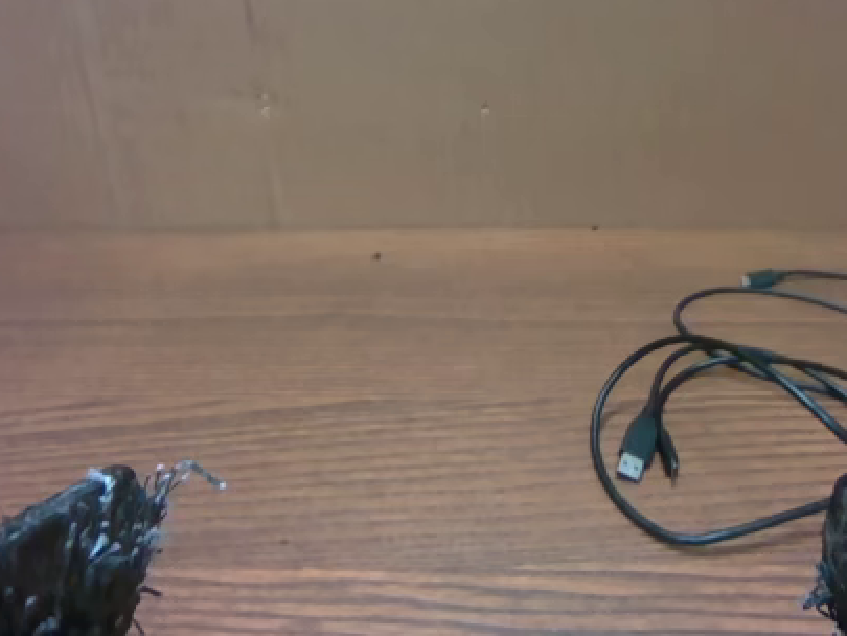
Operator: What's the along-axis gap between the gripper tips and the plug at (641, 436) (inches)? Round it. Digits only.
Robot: 9
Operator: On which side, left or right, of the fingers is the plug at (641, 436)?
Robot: right
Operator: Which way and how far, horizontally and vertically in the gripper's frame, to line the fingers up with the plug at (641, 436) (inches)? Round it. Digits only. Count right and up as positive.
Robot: [3, -7]
